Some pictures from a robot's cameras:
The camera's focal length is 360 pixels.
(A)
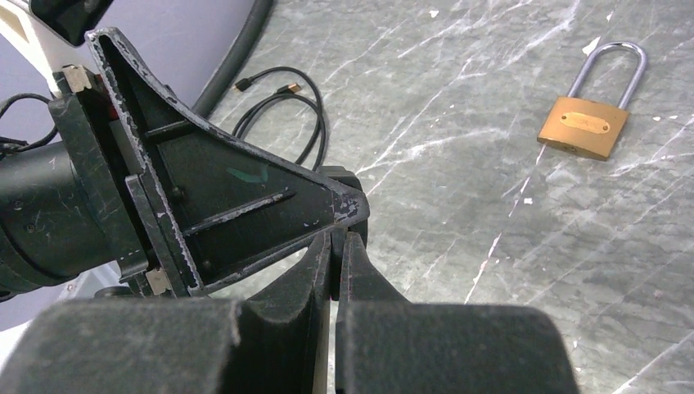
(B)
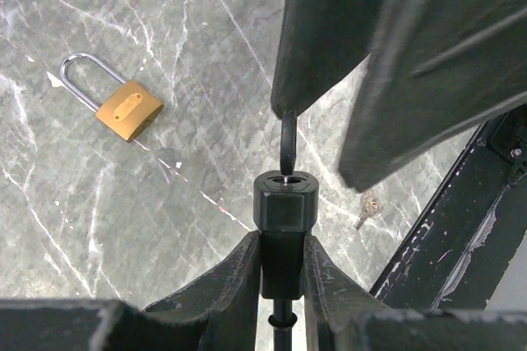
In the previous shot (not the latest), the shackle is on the right.
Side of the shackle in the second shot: left.
